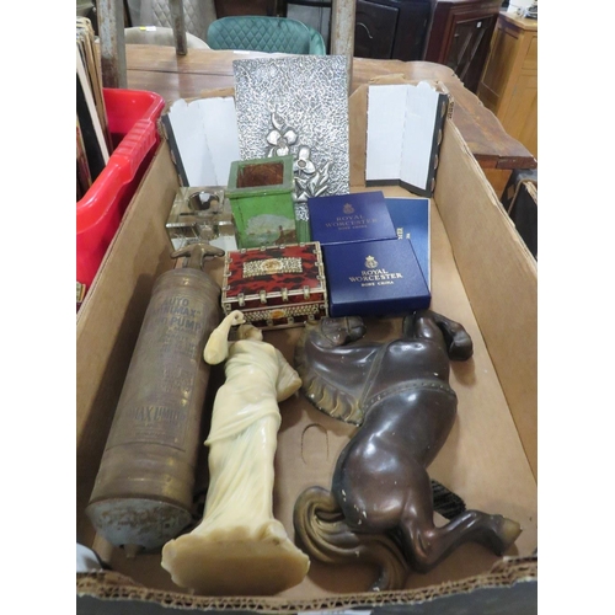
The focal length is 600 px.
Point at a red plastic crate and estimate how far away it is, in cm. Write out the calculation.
Position in the image: (116, 175)
Edge pixels: (79, 281), (143, 91)
Span in pixels = √((143 - 79)² + (281 - 91)²) = 200 px
True span ≈ 22.7 cm
Depth = focal length × true span / span in pixels = 600 × 22.7 / 200 = 68.1 cm
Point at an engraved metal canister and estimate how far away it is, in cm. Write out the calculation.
Position in the image: (158, 416)
Edge pixels: (128, 551), (194, 246)
Span in pixels = √((194 - 128)² + (551 - 246)²) = 312 px
True span ≈ 26.2 cm
Depth = focal length × true span / span in pixels = 600 × 26.2 / 312 = 50.4 cm
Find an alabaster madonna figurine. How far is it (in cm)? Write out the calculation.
Position in the image: (241, 477)
Edge pixels: (231, 593), (251, 325)
Span in pixels = √((251 - 231)² + (593 - 325)²) = 269 px
True span ≈ 21.2 cm
Depth = focal length × true span / span in pixels = 600 × 21.2 / 269 = 47.3 cm
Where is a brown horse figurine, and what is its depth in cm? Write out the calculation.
Position in the image: (388, 448)
Edge pixels: (358, 317), (397, 588)
Span in pixels = √((397 - 358)² + (588 - 317)²) = 274 px
True span ≈ 24.1 cm
Depth = focal length × true span / span in pixels = 600 × 24.1 / 274 = 52.8 cm
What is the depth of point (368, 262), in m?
0.69
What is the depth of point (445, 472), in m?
0.58
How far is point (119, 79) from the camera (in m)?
0.87
